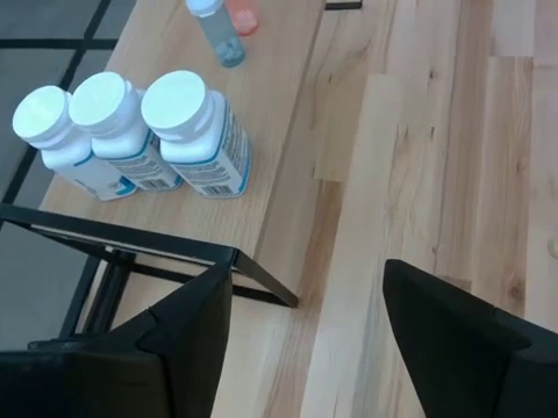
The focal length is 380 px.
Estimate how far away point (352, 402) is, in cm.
33.4
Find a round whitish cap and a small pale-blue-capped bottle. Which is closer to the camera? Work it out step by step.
Round whitish cap: at (40, 116), depth ≈ 22.9 cm
Small pale-blue-capped bottle: at (220, 19), depth ≈ 27.6 cm
Compare the depths: 22.9 < 27.6
Answer: round whitish cap
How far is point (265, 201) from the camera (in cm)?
26.3
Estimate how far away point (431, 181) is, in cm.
39.0
